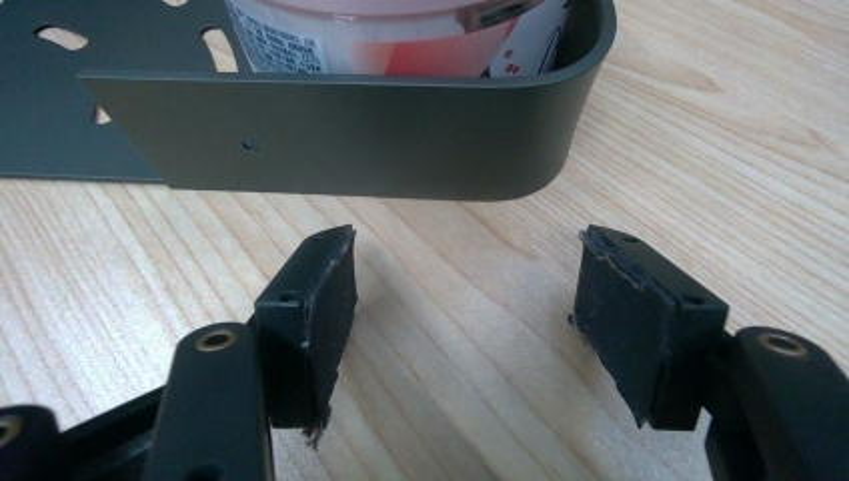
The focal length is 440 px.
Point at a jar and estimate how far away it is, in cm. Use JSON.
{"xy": [381, 39], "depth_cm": 8.7}
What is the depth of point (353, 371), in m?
0.102
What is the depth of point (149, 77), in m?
0.094
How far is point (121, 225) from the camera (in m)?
0.123
